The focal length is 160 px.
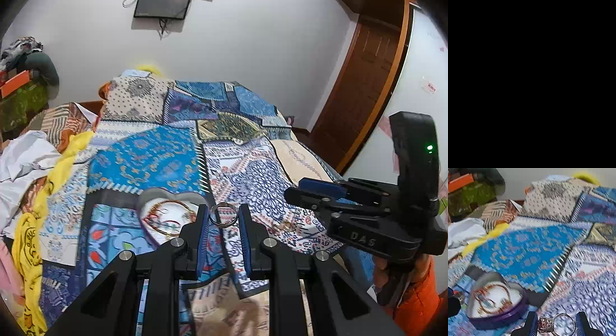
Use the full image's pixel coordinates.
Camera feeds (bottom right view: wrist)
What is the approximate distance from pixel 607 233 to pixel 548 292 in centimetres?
25.1

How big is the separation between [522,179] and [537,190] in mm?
1078

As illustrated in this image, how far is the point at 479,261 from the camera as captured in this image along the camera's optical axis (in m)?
0.344

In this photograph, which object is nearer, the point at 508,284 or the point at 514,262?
the point at 508,284

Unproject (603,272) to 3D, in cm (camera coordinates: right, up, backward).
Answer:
(11.6, -3.1, -23.7)

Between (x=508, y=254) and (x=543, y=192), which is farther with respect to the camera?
(x=543, y=192)

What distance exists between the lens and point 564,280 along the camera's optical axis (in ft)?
0.906

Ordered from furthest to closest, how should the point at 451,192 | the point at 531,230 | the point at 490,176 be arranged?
the point at 490,176
the point at 451,192
the point at 531,230

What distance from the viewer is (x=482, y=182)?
1.542 m

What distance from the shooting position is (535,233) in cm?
42.3

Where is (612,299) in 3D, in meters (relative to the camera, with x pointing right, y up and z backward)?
(0.104, -0.060, -0.177)

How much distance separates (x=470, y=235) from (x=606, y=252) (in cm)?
76.6

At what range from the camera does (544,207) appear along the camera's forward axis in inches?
23.89

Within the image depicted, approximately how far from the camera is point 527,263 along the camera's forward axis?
0.326m

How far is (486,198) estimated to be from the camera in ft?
5.515

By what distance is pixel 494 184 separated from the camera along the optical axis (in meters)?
1.704

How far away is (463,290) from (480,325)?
0.110 meters

